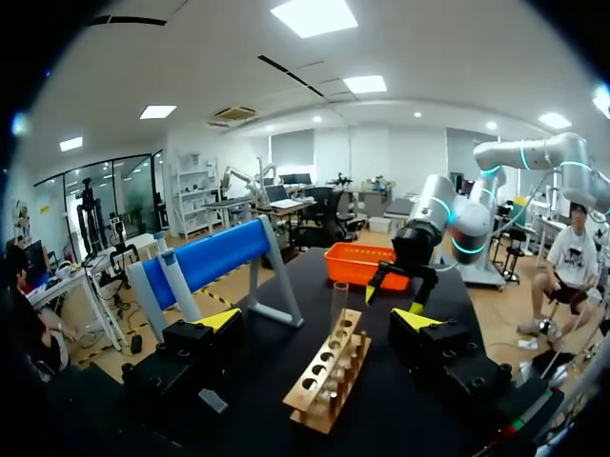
Does the spot at pixel (x=281, y=324) fall at a range of less than 0.6 m from the camera?
Yes
Based on this photo, what's the distance between the spot at pixel (x=489, y=217) and the spot at pixel (x=281, y=324)?
About 0.582 m
Check: the spot at pixel (x=254, y=323) nearer than 0.3 m to camera?
No
